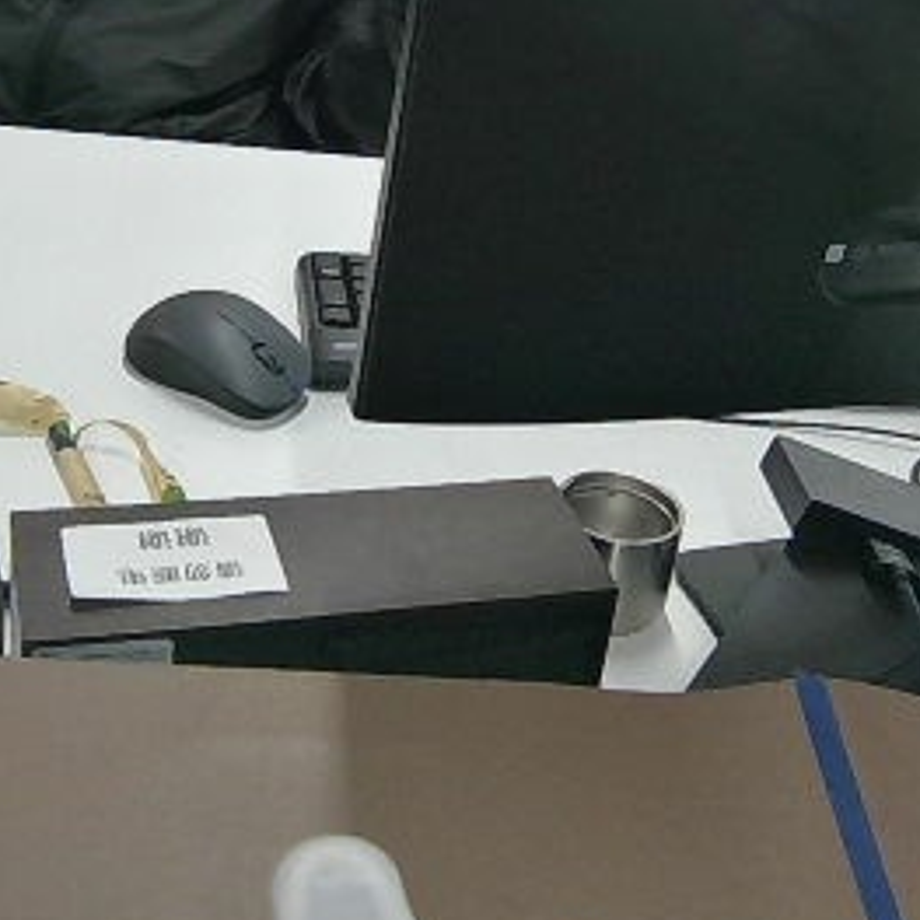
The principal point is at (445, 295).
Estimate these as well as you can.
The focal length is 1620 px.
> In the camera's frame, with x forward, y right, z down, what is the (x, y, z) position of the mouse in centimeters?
(84.4, -12.5, 2.6)
